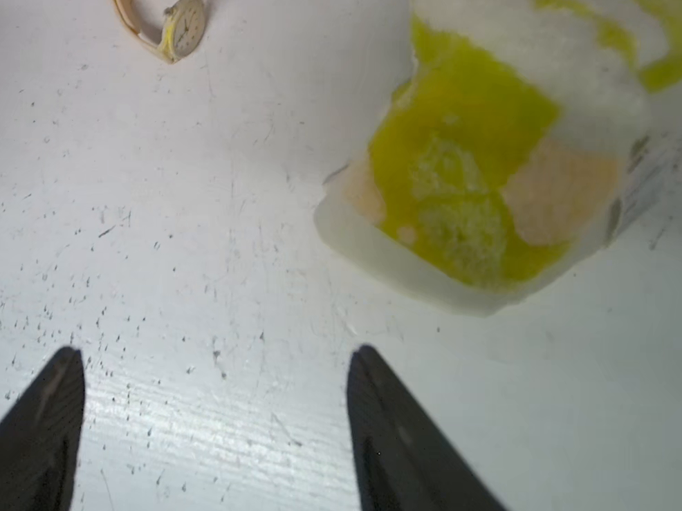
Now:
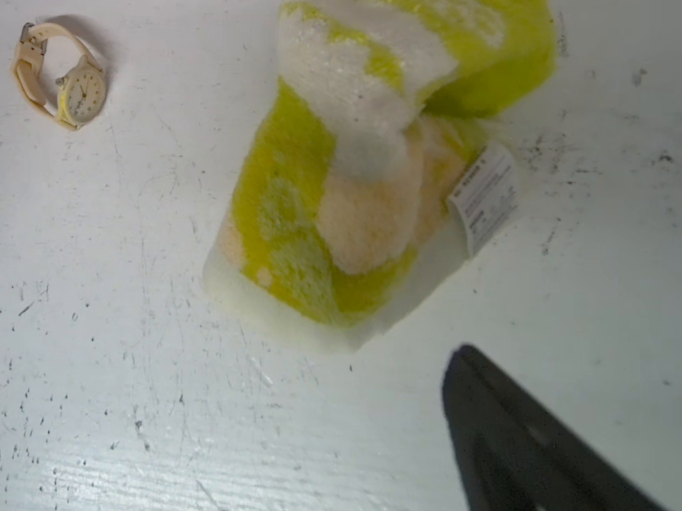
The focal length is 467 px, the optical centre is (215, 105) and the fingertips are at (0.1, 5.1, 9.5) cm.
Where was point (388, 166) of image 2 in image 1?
[623, 145]
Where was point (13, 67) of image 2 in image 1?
out of view
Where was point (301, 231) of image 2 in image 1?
[472, 196]
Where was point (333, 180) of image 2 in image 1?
[547, 151]
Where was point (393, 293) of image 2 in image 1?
[551, 267]
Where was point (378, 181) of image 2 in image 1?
[610, 158]
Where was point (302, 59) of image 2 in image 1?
[502, 23]
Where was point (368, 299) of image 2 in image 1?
[534, 269]
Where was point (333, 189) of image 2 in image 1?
[545, 159]
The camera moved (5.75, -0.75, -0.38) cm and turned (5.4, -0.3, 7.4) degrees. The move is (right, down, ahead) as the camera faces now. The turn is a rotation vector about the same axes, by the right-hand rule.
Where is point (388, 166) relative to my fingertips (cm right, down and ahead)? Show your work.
In image 1: (623, 145)
Lens distortion: small
Without the rotation = (623, 145) rotated by (-5.4, 0.3, -7.4) degrees = (635, 136)
Shift in x = 635 - 388 = 247 px
Pixels from centre = 635 - 215 = 420 px
Depth = (focal length × move right - pixels from centre × move ahead) / shift = (467 × 5.75 - 420 × (-0.38)) / 247 = (2685.25 - (-159.6)) / 247 = 2844.85 / 247 = 11.5 cm
Right of the camera = (x - centre x) × depth / focal length = (388 - 215) × 11.5 / 467 = 4.3 cm
Down from the camera = (y - centre y) × depth / focal length = (166 - 105) × 11.5 / 467 = 1.5 cm
Offset = (right, down, depth) - fingertips = (4.3, 1.5, 11.5) - (0.1, 5.1, 9.5) = (4.2, -3.6, 2.0) cm
Would the fingertips close on that exact spot? no
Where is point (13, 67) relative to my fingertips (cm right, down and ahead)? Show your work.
In image 1: out of view, so can't triangulate
Depth by eye ≈ 28.5 cm
Right of the camera = (x - centre x) × depth / focal length = (13 - 215) × 28.5 / 467 = -12.3 cm
Down from the camera = (y - centre y) × depth / focal length = (67 - 105) × 28.5 / 467 = -2.3 cm
Offset = (right, down, depth) - fingertips = (-12.3, -2.3, 28.5) - (0.1, 5.1, 9.5) = (-12.4, -7.4, 19.0) cm
Would the fingertips close on that exact spot? no
